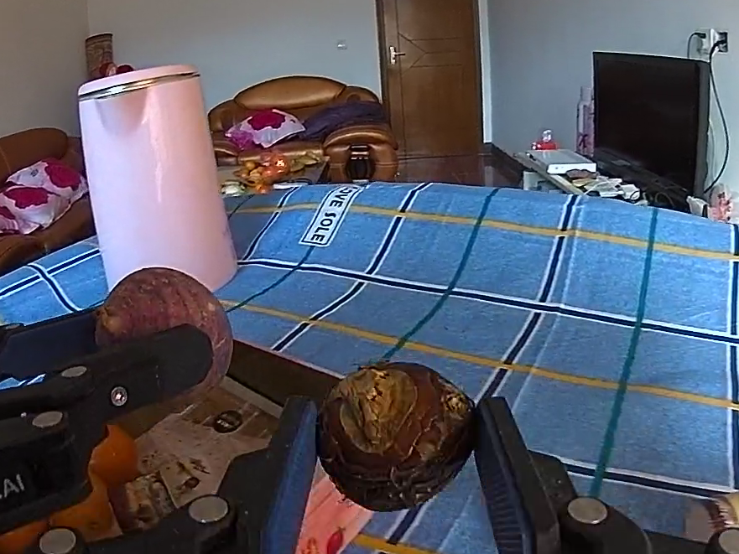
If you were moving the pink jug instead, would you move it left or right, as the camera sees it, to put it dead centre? Right
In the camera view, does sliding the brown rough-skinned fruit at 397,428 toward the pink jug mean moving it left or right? Left
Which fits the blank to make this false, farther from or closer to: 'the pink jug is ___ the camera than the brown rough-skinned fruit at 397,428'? Closer to
